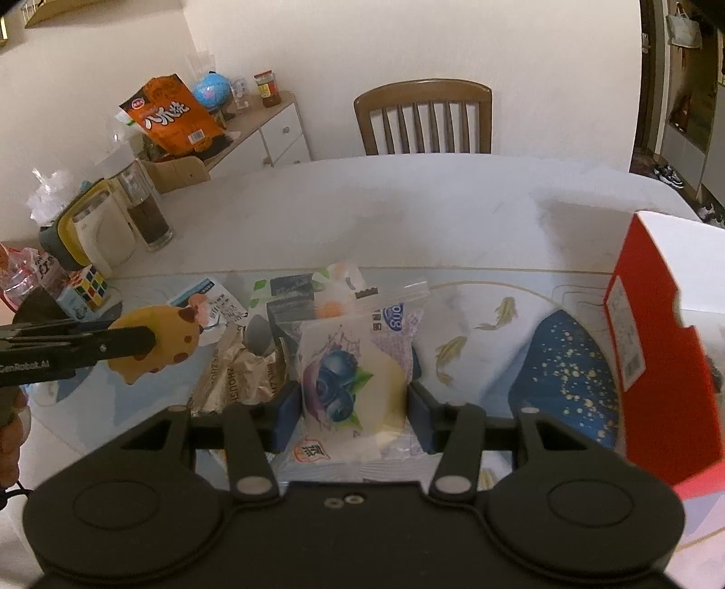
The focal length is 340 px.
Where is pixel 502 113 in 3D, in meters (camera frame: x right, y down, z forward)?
(0.514, -0.684, 0.952)

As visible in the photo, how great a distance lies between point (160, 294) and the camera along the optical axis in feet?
1.422

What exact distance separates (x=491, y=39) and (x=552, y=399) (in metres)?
1.113

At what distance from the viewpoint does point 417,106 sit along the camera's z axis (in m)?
0.977

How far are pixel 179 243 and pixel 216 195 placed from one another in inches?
6.09

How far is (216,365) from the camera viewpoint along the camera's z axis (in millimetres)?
273

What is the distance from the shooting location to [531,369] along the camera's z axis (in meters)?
0.254

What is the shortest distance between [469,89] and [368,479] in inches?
43.65

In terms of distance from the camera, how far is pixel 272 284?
315mm

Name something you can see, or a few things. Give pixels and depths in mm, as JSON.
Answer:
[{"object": "dark blue speckled mat", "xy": [567, 385], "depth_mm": 235}, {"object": "orange bag", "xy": [172, 115], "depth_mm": 602}, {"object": "kettle", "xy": [98, 231], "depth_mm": 457}, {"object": "blueberry snack packet", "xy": [351, 385], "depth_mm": 135}]

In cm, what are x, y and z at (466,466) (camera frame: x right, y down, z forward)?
(2.3, 3.2, 6.2)

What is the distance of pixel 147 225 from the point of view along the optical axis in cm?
49.8

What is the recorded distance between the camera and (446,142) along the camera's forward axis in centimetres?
106.3

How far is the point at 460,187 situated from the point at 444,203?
51 mm

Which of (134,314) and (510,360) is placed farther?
(510,360)

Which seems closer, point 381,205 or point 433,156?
point 381,205

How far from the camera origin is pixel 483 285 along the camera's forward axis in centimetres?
32.5

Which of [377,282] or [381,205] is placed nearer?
[377,282]
